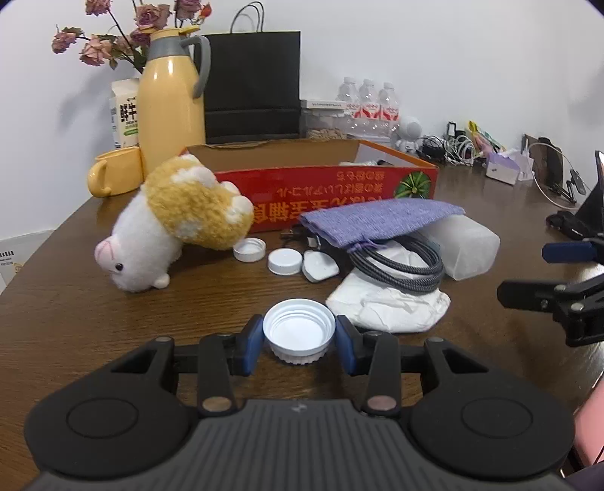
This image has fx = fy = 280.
camera frame is x right, y down, z forward. where is the plush toy, in millimetres?

(-81, -33, 180)

What are the camera-frame x, y, z coordinates of the white screw lid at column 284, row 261, in millimetres? The axes are x right, y down, z forward.

(-13, 8, 235)

